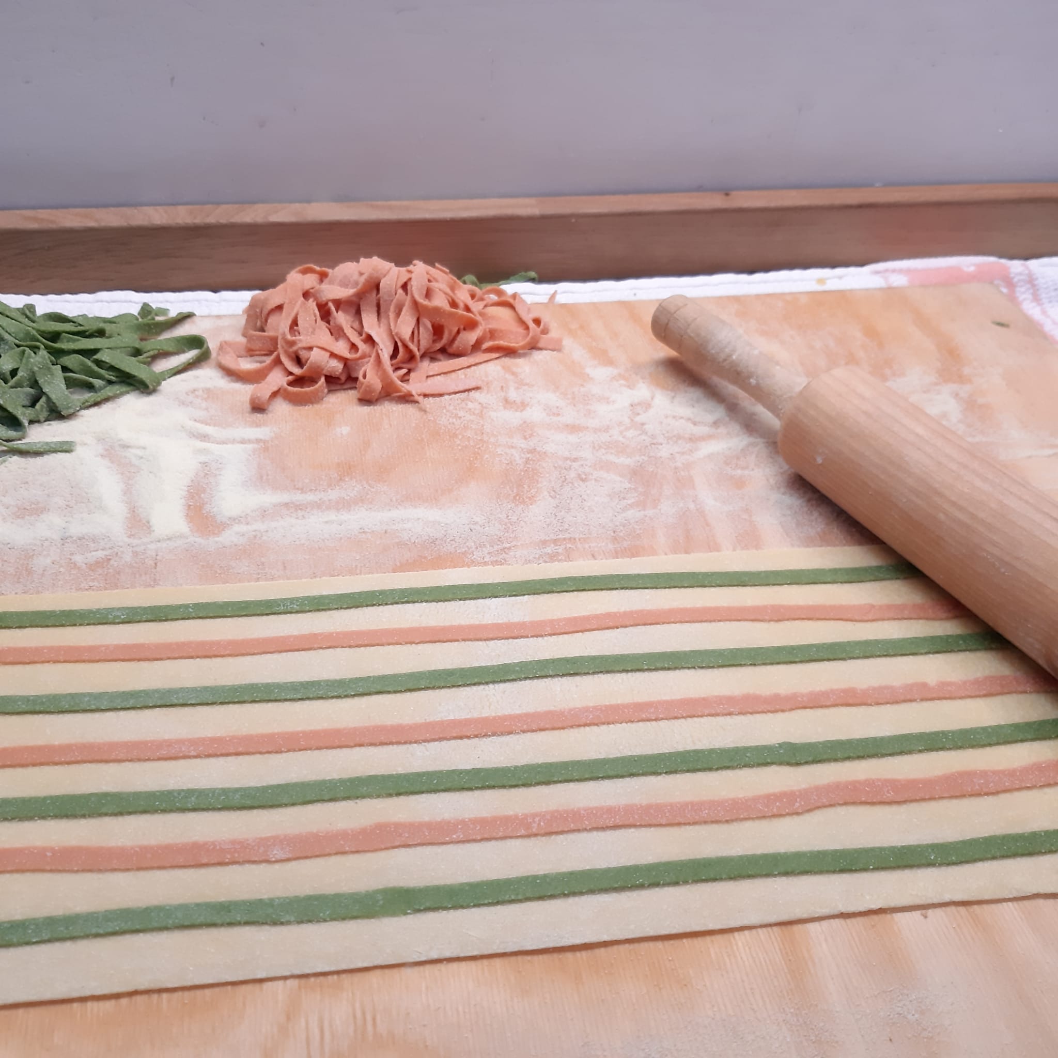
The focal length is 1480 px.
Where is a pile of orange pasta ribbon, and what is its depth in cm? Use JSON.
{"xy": [376, 333], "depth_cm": 77.8}
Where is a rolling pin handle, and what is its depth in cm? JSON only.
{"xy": [722, 354], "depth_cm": 75.8}
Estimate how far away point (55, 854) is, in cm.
57.2
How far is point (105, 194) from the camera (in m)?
0.825
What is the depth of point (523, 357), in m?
0.803
